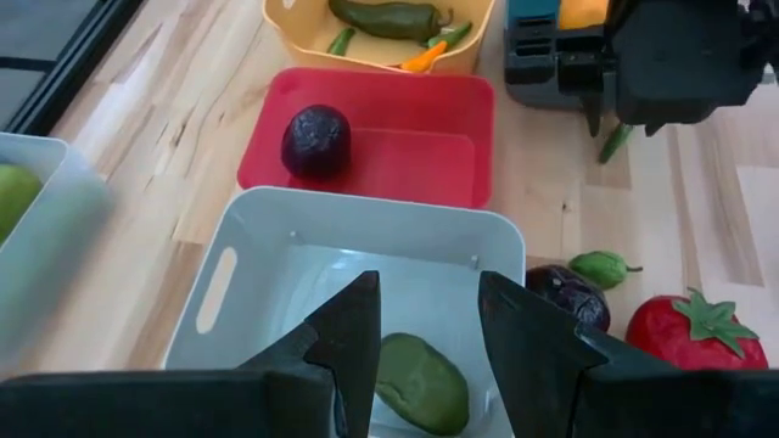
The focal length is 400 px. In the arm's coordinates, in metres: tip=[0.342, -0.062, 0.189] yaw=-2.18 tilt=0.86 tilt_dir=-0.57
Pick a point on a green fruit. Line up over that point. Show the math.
Green fruit: at (419, 383)
Spot straight below the gripper: (421, 374)
Error right in the image ~ -0.002 m
Error up in the image ~ -0.005 m
Image right, in the arm's axes = (cos(yaw), sin(yaw)) = (cos(-2.18), sin(-2.18)) = (-0.572, -0.820)
Image up, in the arm's axes = (-sin(yaw), cos(yaw)) = (0.820, -0.572)
Move = error right * image right + error up * image up = -0.002 * (-0.572, -0.820) + (-0.005) * (0.820, -0.572) = (-0.003, 0.004) m
New position = tip + move = (0.342, -0.062) + (-0.003, 0.004) = (0.339, -0.058) m
Length of the move = sqrt((-0.003)**2 + 0.004**2) = 0.005 m
Lined up to begin with (within 0.02 m)? 0.005 < 0.02, so yes
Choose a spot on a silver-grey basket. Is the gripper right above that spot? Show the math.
Silver-grey basket: at (280, 263)
Spot straight below the gripper: (421, 374)
Error right in the image ~ -0.111 m
Error up in the image ~ 0.092 m
Image right, in the arm's axes = (cos(yaw), sin(yaw)) = (cos(-2.18), sin(-2.18)) = (-0.572, -0.820)
Image up, in the arm's axes = (-sin(yaw), cos(yaw)) = (0.820, -0.572)
Move = error right * image right + error up * image up = -0.111 * (-0.572, -0.820) + 0.092 * (0.820, -0.572) = (0.139, 0.038) m
New position = tip + move = (0.342, -0.062) + (0.139, 0.038) = (0.481, -0.024) m
Length of the move = sqrt(0.139**2 + 0.038**2) = 0.144 m
Lined up (within 0.02 m)? 0.144 >= 0.02, so no
